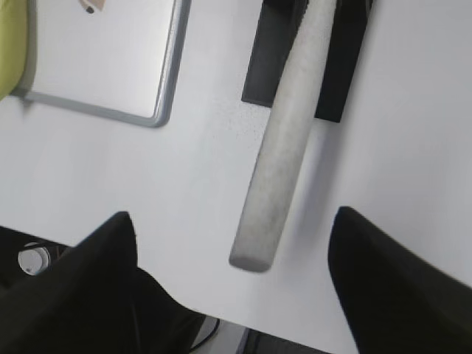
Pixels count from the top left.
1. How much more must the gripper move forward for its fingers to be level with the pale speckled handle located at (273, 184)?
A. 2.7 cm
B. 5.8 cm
A
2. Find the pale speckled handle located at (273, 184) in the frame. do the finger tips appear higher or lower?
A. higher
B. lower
B
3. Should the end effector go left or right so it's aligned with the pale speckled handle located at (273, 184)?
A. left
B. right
B
